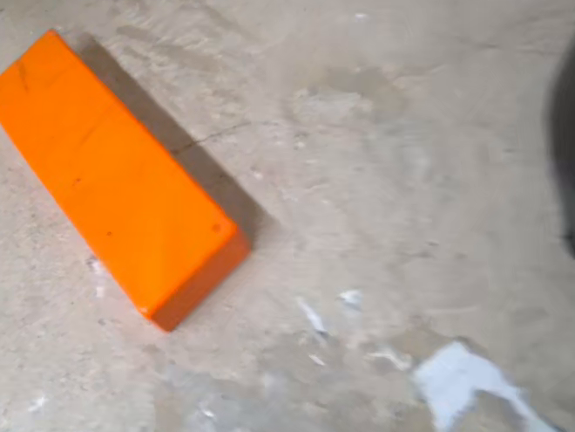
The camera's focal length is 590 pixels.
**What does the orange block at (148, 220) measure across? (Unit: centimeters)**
2.8

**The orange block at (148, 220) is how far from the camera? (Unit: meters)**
0.139

